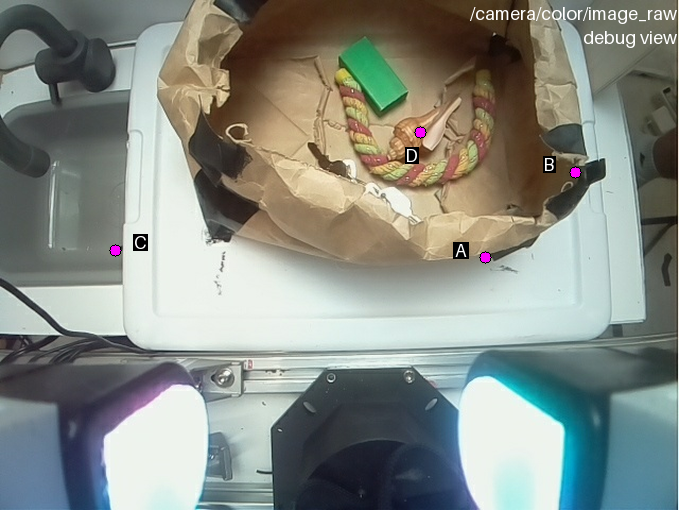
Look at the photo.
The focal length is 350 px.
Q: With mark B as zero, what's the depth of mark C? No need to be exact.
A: about 13 cm
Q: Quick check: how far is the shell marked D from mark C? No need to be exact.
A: about 28 cm
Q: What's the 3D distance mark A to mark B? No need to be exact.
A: about 12 cm
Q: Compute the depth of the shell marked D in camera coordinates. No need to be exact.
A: about 28 cm
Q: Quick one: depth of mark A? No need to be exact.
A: about 29 cm
